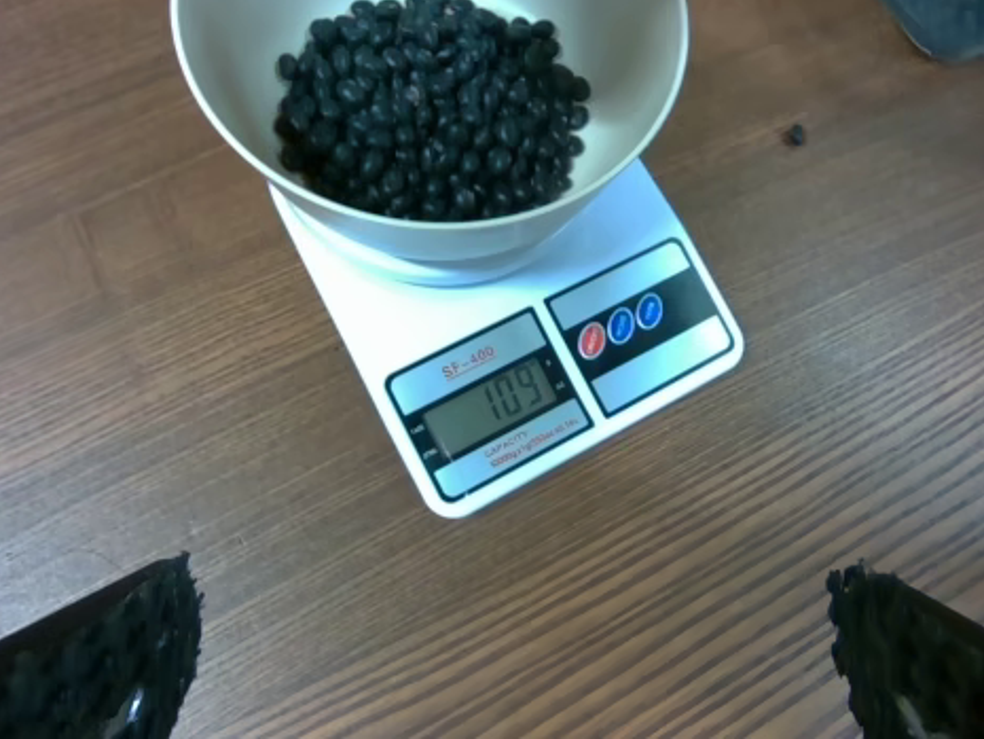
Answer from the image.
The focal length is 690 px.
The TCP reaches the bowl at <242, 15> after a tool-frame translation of 105 mm left, 75 mm up and 203 mm forward.
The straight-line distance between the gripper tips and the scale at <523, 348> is 189 mm.
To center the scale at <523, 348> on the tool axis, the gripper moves 4 mm left and 47 mm down.
